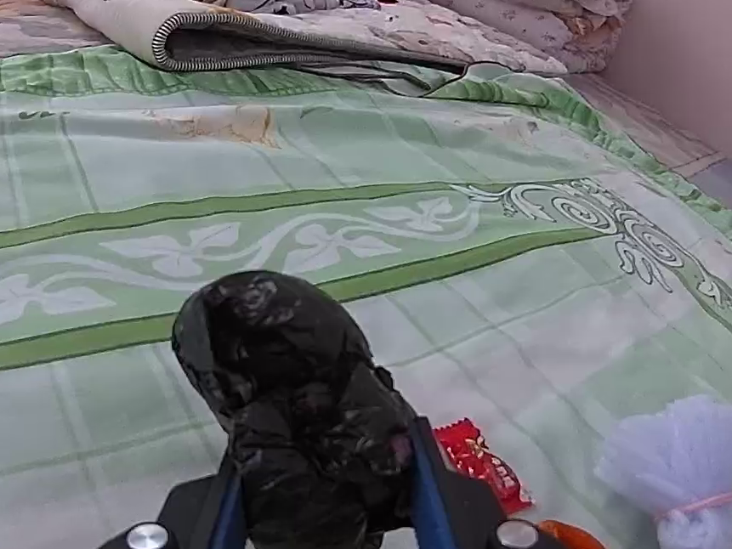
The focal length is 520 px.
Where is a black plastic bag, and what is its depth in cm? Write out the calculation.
Position in the image: (274, 354)
Edges: (225, 457), (394, 389)
Apparent size = sqrt((394 - 225)**2 + (457 - 389)**2) = 182 px
Physical size ~ 3.9 cm
Distance = focal length * physical size / apparent size = 520 * 3.9 / 182 = 11.1 cm
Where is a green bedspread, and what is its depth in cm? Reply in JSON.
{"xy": [538, 281], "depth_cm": 32.8}
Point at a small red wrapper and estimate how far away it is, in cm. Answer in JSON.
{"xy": [472, 458], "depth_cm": 19.9}
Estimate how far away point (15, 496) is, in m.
0.14
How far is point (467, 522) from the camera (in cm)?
8.2
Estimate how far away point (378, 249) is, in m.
0.31
